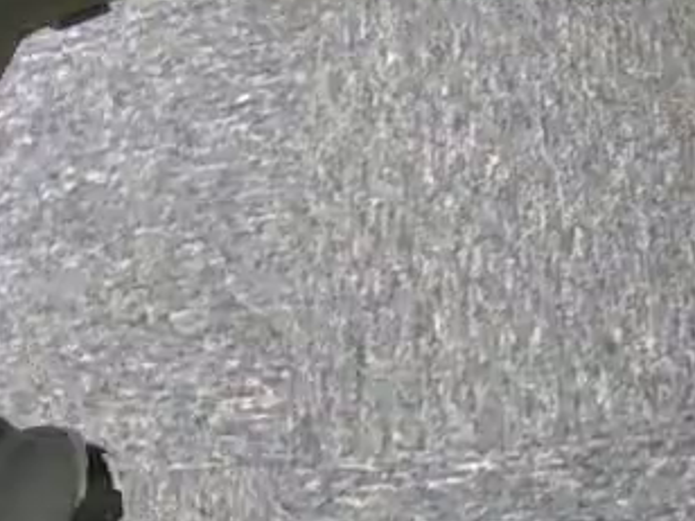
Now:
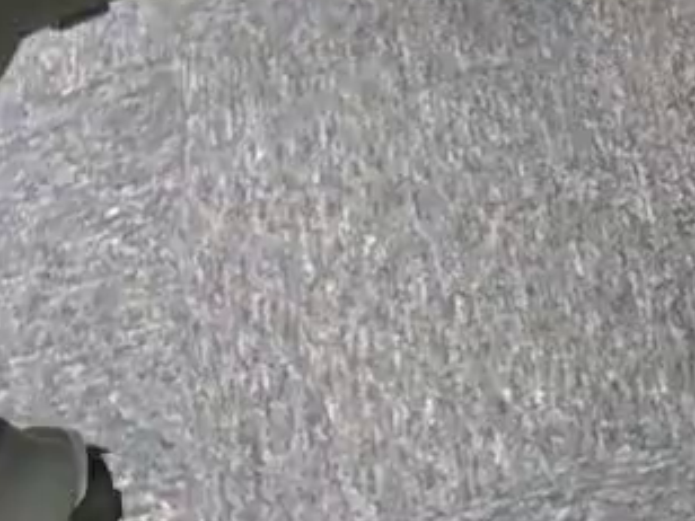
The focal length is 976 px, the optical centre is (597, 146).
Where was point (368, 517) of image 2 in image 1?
[464, 435]
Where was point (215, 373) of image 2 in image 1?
[328, 270]
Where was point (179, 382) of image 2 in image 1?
[292, 274]
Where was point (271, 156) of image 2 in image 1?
[402, 62]
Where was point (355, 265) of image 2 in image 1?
[476, 182]
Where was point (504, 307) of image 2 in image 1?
[624, 246]
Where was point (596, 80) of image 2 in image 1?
out of view
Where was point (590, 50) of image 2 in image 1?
out of view
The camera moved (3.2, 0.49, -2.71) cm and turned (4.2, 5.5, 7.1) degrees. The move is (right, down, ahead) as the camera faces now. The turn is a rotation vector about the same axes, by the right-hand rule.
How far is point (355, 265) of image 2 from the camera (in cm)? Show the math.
In image 1: (476, 182)
Lens distortion: small
With the camera's turn undone = (476, 182) rotated by (-4.2, -5.5, -7.1) degrees = (389, 276)
Shift in x = 389 - 355 = 34 px
Pixels from centre = 389 - 597 = -208 px
Depth = (focal length * move right - pixels from centre * move ahead) / shift = (976 * 3.2 - (-208) * (-2.71)) / 34 = (3123.2 - 563.68) / 34 = 2559.52 / 34 = 75.3 cm
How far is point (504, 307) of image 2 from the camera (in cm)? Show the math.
In image 1: (624, 246)
Lens distortion: small
With the camera's turn undone = (624, 246) rotated by (-4.2, -5.5, -7.1) degrees = (547, 321)
Shift in x = 547 - 504 = 43 px
Pixels from centre = 547 - 597 = -50 px
Depth = (focal length * move right - pixels from centre * move ahead) / shift = (976 * 3.2 - (-50) * (-2.71)) / 43 = (3123.2 - 135.5) / 43 = 2987.7 / 43 = 69.5 cm
